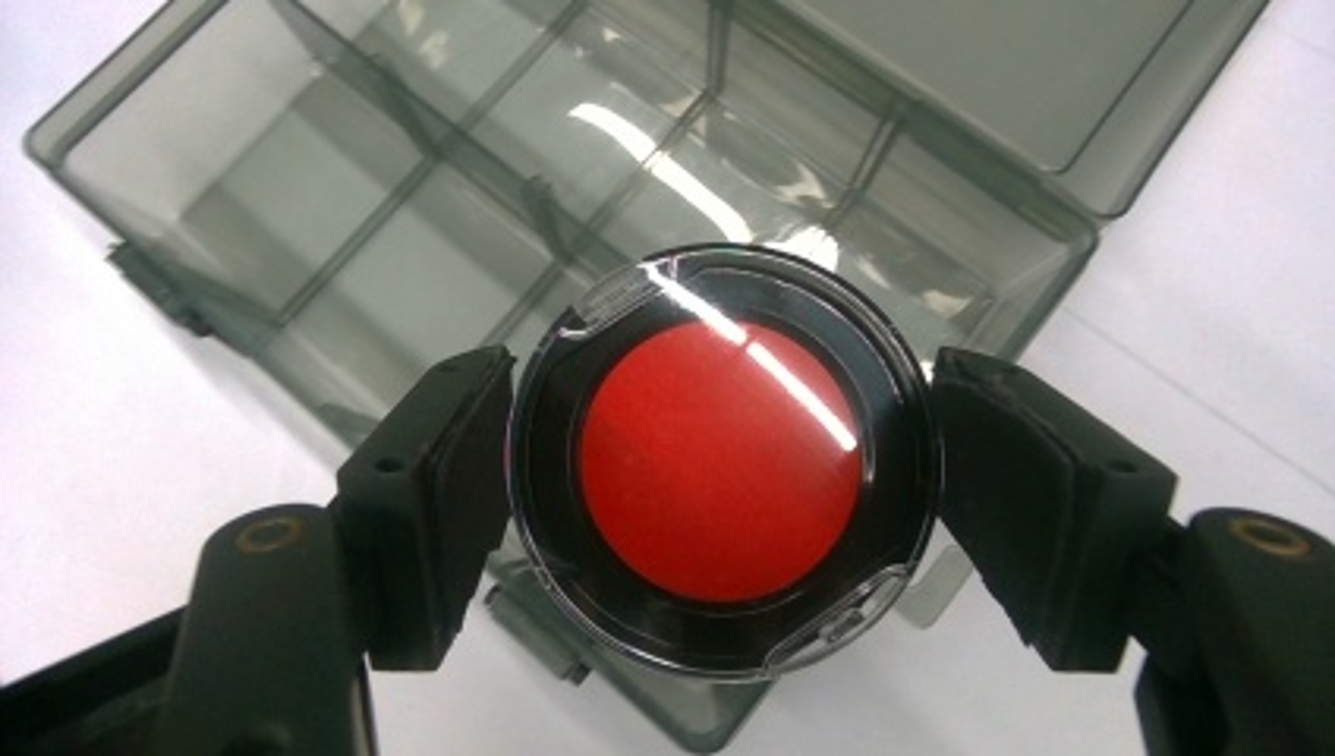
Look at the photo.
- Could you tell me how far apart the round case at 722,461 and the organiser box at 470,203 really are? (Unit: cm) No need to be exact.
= 13
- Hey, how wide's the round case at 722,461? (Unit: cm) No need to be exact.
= 5
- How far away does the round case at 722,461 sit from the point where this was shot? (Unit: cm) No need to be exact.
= 8
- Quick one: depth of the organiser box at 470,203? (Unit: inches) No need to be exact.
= 7
